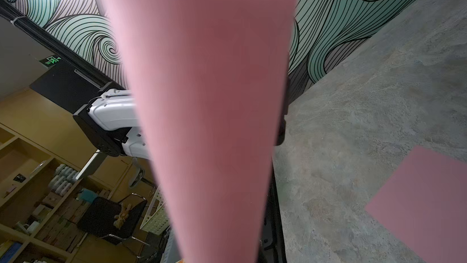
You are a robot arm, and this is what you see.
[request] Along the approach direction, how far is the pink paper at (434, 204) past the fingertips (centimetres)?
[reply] Approx. 9.9 centimetres
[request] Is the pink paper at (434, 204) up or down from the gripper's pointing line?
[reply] Down
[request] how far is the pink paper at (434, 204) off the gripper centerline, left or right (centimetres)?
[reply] Right 25.1 centimetres
